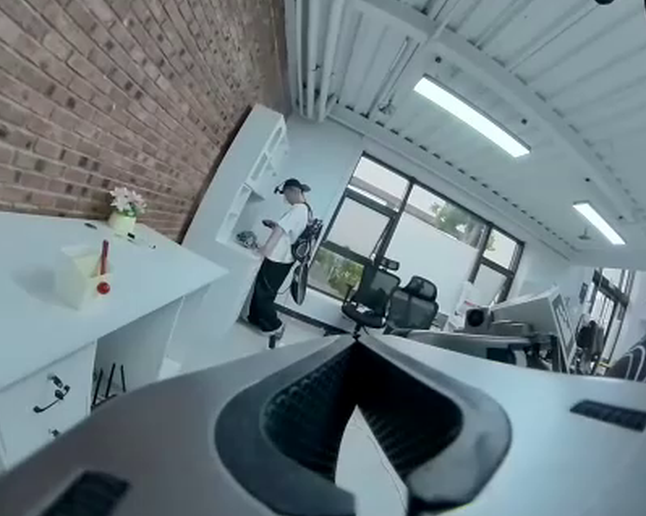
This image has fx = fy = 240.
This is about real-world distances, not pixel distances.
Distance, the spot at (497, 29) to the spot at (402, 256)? 300.6 cm
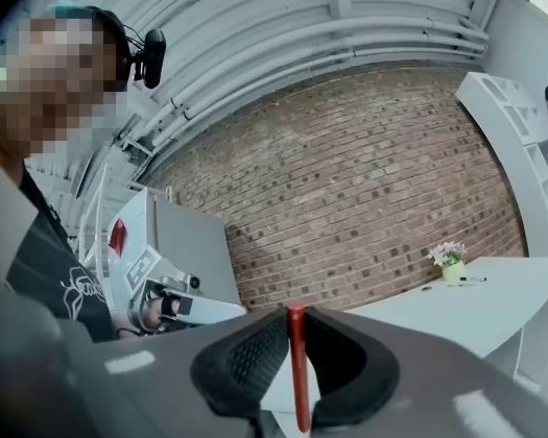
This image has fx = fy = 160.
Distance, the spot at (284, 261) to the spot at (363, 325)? 89.4 cm
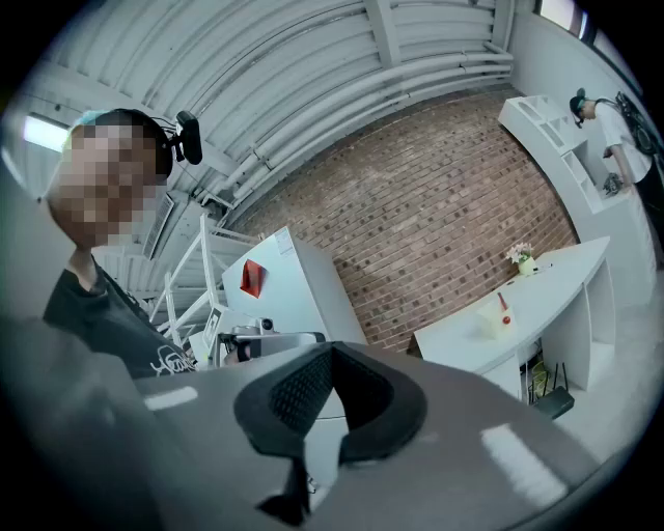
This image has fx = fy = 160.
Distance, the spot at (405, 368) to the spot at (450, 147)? 168.0 cm
